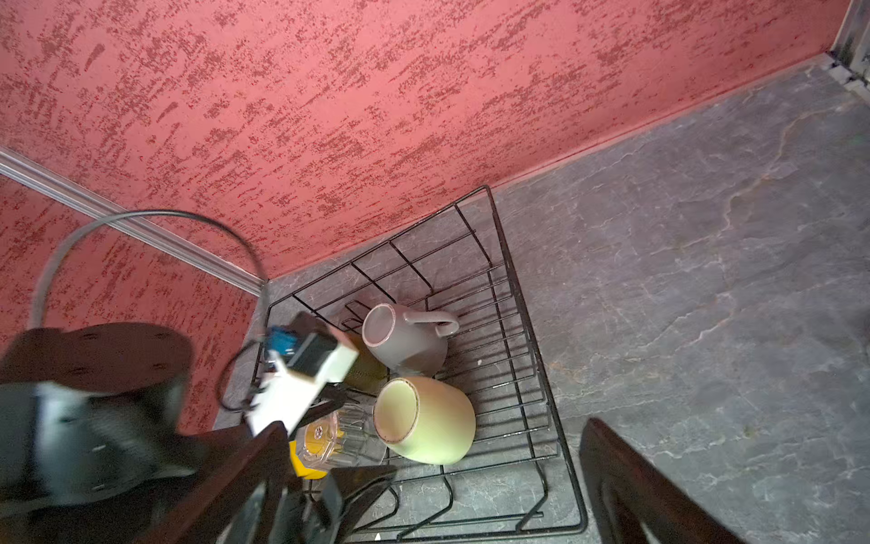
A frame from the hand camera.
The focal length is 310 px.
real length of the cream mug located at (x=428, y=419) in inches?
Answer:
4.8
